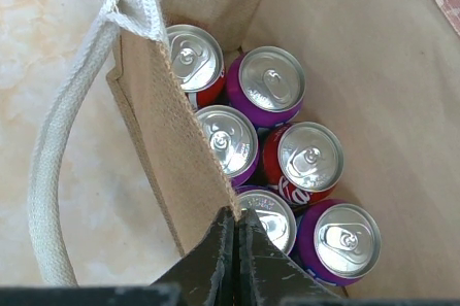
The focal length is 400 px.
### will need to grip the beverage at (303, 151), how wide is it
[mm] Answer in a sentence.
Width-wise, the beverage at (303, 151) comes in at 61 millimetres.

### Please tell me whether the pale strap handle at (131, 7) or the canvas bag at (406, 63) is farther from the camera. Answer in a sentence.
Of the pale strap handle at (131, 7) and the canvas bag at (406, 63), the one sitting further away is the canvas bag.

